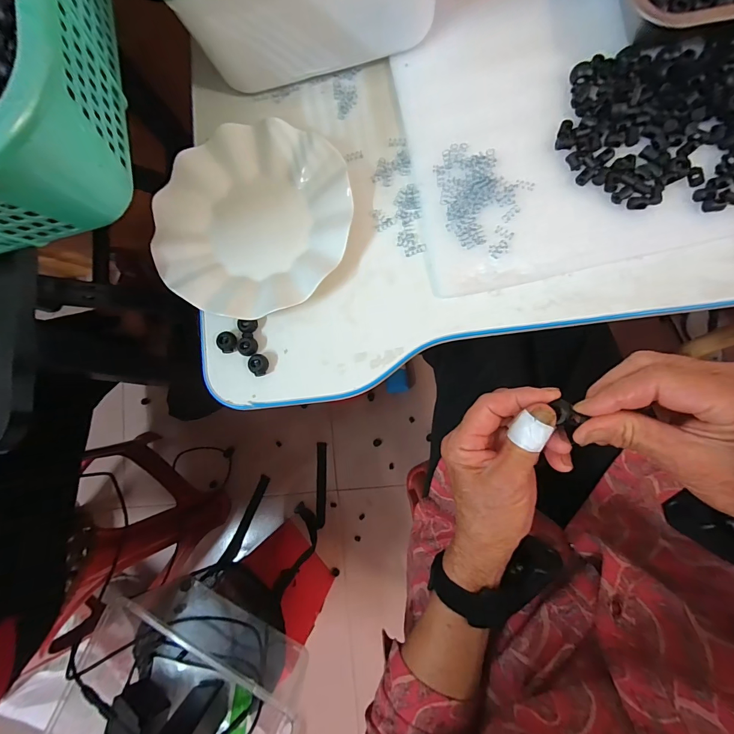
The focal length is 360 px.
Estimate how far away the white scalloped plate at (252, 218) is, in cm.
33.9
